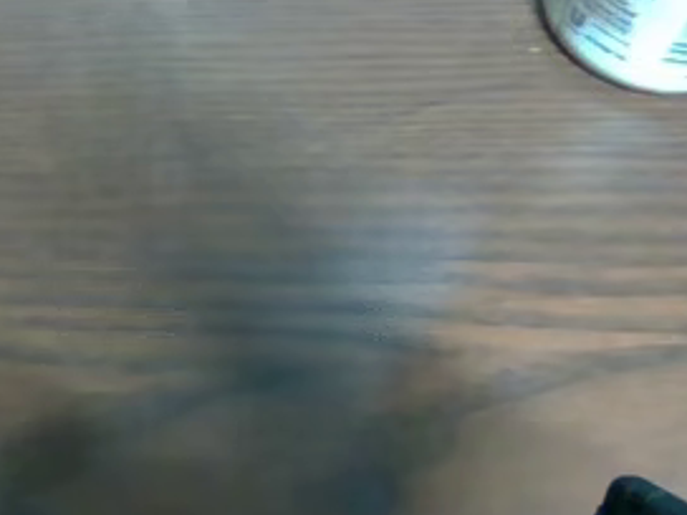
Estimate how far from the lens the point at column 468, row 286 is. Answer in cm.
About 22.8 cm.

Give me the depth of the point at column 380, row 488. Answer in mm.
201 mm, roughly.

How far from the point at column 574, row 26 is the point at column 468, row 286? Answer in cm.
My estimate is 8.8 cm.

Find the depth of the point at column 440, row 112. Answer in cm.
About 25.2 cm.

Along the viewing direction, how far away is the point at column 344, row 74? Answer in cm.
The point at column 344, row 74 sits about 25.5 cm away.

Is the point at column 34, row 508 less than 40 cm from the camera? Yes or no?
Yes

